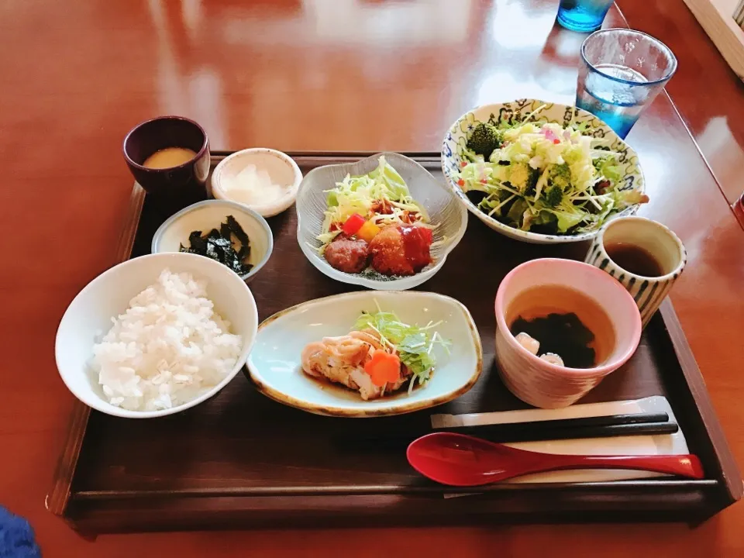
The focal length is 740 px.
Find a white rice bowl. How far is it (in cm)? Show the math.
Position in the image: (156, 329)
Endpoints: (59, 370), (254, 300)
Size in pixels = √((254 - 59)² + (370 - 300)²) = 207 px
Real size ≈ 13.5 cm
Depth = focal length × real size / size in pixels = 740 × 13.5 / 207 = 48.3 cm
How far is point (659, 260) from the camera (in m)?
0.512
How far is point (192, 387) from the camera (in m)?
0.471
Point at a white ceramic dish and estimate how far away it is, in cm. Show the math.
Position in the image: (341, 321)
Endpoints: (248, 360), (480, 346)
Size in pixels = √((480 - 248)² + (360 - 346)²) = 232 px
Real size ≈ 15.9 cm
Depth = focal length × real size / size in pixels = 740 × 15.9 / 232 = 50.7 cm
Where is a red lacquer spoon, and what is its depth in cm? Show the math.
Position in the image: (518, 463)
Endpoints: (408, 458), (701, 465)
Size in pixels = √((701 - 408)² + (465 - 458)²) = 293 px
Real size ≈ 18.1 cm
Depth = focal length × real size / size in pixels = 740 × 18.1 / 293 = 45.7 cm
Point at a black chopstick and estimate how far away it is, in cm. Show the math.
Position in the image: (528, 431)
Endpoints: (335, 440), (676, 424)
Size in pixels = √((676 - 335)² + (440 - 424)²) = 341 px
Real size ≈ 21.9 cm
Depth = focal length × real size / size in pixels = 740 × 21.9 / 341 = 47.5 cm
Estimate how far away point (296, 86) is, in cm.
75.8
